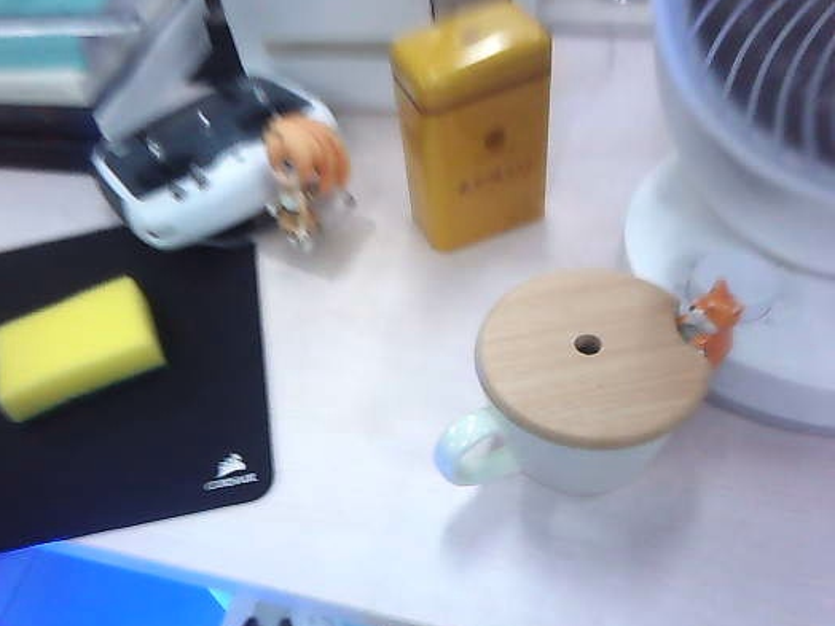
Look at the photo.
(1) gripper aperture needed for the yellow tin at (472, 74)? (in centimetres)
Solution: 8.8
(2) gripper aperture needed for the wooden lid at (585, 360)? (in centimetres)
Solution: 9.5
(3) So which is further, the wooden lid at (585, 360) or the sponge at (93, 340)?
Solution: sponge
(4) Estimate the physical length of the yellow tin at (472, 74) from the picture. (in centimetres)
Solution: 14.1
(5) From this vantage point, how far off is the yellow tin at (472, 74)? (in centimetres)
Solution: 41.1
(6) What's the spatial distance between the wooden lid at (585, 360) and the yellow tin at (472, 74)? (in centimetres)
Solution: 18.0
